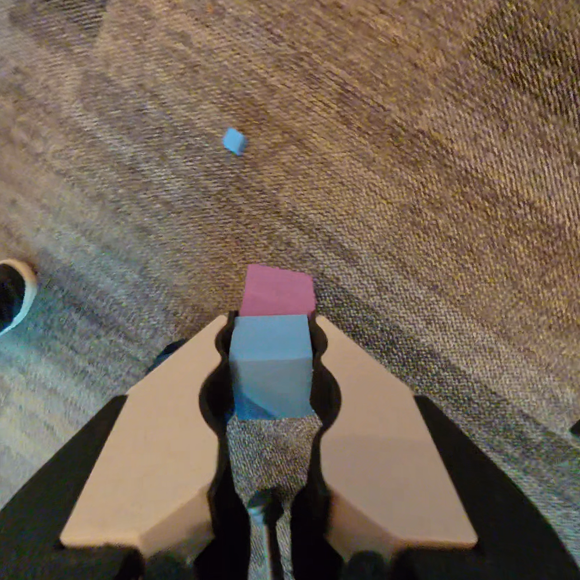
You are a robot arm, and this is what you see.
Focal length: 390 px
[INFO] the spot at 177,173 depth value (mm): 685
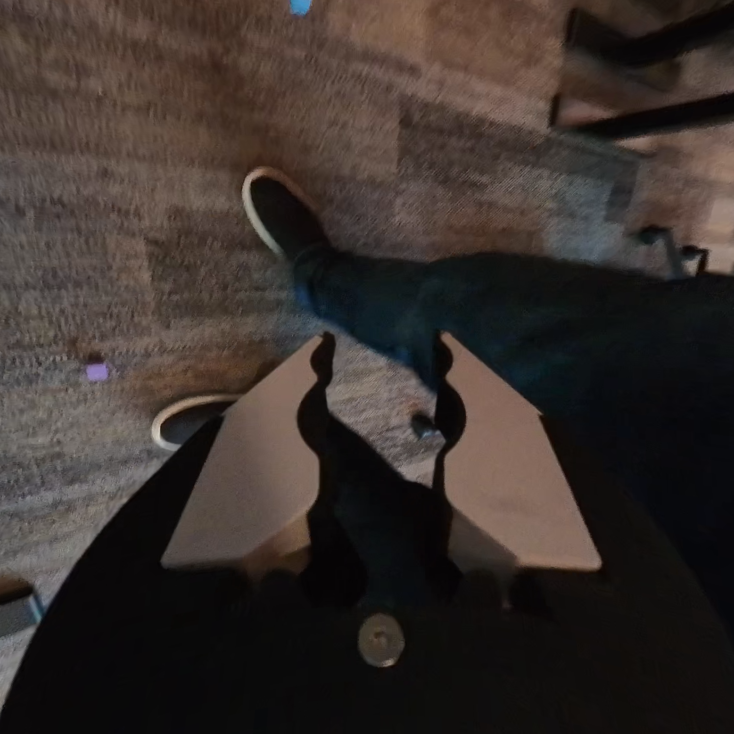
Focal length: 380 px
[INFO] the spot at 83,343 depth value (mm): 674
